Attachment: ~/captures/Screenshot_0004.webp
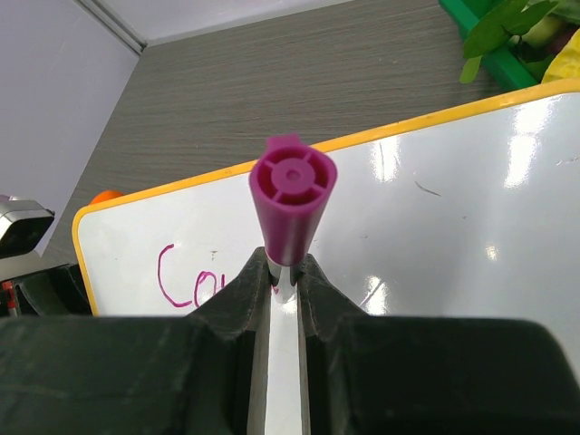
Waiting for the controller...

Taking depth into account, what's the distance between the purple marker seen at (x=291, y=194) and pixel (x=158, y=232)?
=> Looks like 0.199 metres.
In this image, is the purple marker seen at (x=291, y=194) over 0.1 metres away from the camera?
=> no
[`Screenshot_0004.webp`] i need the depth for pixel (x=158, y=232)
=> It's 0.237 metres away.
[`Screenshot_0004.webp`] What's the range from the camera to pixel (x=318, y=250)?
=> The camera is 0.189 metres from pixel (x=318, y=250).
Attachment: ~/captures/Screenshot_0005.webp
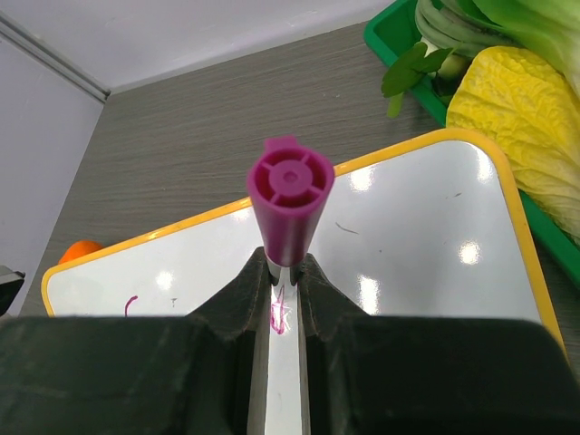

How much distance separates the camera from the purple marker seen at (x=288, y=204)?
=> 0.062 metres or so.
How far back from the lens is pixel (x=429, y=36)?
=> 0.296 metres from the camera.
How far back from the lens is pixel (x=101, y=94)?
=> I'd estimate 0.770 metres.
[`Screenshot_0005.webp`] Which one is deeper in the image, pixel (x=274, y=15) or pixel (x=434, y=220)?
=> Looks like pixel (x=274, y=15).
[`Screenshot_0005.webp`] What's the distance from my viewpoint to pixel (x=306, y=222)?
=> Roughly 0.066 metres.
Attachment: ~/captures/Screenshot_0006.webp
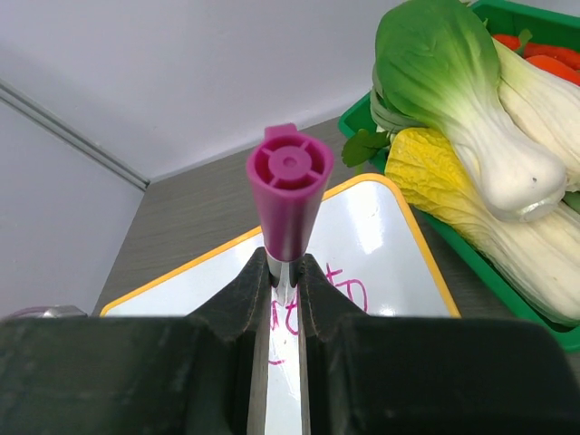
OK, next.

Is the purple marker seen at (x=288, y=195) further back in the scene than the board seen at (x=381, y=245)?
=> no
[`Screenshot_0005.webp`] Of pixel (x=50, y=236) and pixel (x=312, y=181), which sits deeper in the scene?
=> Pixel (x=50, y=236), it's more distant.
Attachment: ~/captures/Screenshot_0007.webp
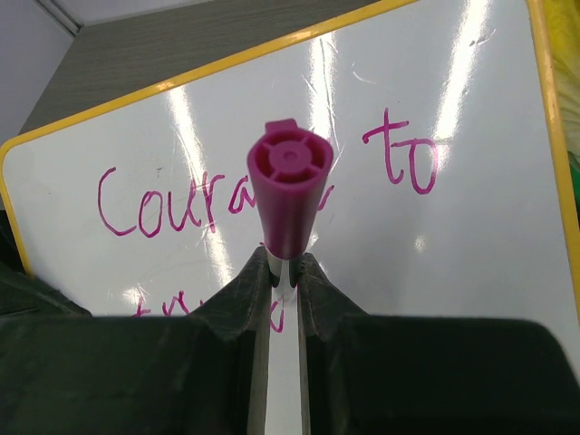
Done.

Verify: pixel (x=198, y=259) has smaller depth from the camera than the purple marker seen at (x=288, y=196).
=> no
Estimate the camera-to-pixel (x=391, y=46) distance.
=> That's 0.171 metres.
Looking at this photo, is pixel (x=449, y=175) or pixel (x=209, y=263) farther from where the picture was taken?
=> Pixel (x=209, y=263), I'd say.
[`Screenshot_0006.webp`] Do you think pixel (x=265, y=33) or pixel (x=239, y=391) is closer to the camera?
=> Should be pixel (x=239, y=391).
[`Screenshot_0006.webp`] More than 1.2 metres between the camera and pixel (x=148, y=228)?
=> no
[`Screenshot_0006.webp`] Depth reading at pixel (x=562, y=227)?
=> Pixel (x=562, y=227) sits about 0.261 metres away.
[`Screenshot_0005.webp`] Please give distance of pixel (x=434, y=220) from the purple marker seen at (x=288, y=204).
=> Just about 0.126 metres.
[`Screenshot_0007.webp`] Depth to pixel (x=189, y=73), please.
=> Roughly 0.202 metres.
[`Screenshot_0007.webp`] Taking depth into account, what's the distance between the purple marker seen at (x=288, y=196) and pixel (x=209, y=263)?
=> Looks like 0.170 metres.
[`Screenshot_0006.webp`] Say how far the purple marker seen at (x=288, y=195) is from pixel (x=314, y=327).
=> roughly 0.029 metres
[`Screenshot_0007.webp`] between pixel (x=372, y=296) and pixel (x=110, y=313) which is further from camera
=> The more distant is pixel (x=110, y=313).
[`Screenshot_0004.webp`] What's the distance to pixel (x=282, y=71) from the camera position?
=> Roughly 0.480 metres.
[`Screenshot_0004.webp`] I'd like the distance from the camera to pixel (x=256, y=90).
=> It's roughly 0.492 metres from the lens.
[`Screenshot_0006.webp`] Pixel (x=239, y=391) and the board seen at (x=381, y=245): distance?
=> Straight line: 0.210 metres.
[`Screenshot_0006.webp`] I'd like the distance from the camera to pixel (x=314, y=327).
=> Its depth is about 0.070 metres.
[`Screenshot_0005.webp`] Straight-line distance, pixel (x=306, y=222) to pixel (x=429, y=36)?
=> Roughly 0.298 metres.
